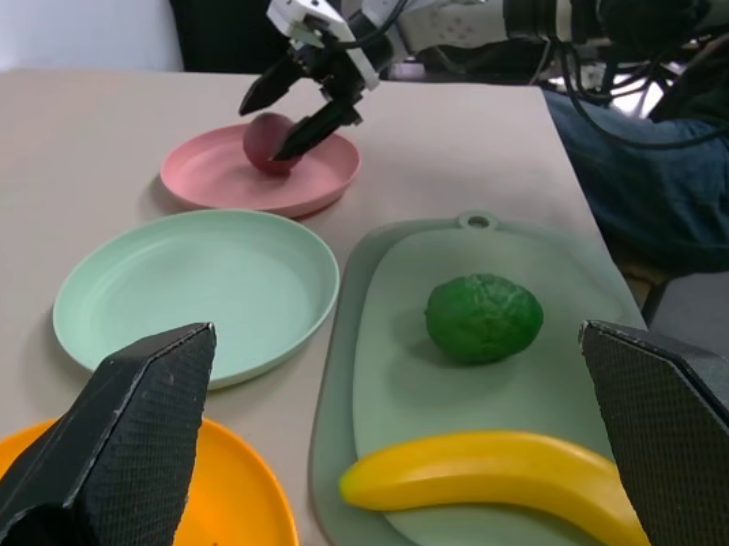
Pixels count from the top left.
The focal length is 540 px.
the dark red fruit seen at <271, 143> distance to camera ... 500 millimeters
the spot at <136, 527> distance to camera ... 66 millimeters
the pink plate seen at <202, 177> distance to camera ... 524 millimeters
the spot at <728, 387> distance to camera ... 70 millimeters
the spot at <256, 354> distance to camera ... 333 millimeters
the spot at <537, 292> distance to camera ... 391 millimeters
